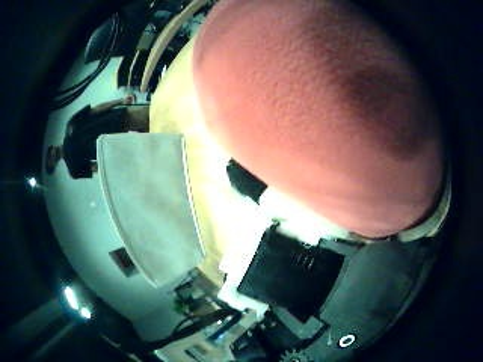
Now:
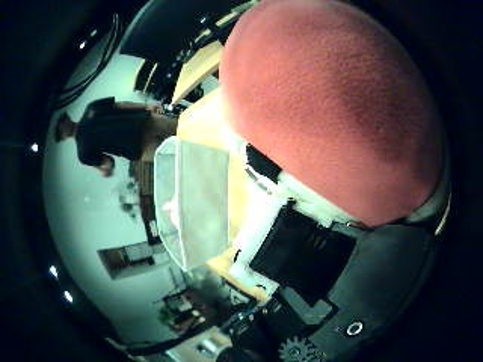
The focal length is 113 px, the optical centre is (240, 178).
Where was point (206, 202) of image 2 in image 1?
[152, 214]
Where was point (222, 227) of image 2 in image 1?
[189, 237]
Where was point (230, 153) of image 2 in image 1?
[182, 136]
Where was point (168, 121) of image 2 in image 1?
[142, 111]
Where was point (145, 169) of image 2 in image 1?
hidden
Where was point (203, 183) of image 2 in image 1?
[140, 189]
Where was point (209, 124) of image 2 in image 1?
[166, 103]
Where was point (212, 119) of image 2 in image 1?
[168, 97]
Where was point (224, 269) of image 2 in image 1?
[210, 274]
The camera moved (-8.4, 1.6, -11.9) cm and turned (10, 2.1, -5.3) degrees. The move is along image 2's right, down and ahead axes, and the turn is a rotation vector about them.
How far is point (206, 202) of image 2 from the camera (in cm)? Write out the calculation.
Match in image 1: (152, 214)
Lens distortion: too large to triangulate
Estimated depth ≈ 26.2 cm
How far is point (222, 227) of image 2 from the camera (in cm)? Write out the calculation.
Match in image 1: (189, 237)
Lens distortion: too large to triangulate
Estimated depth ≈ 31.1 cm
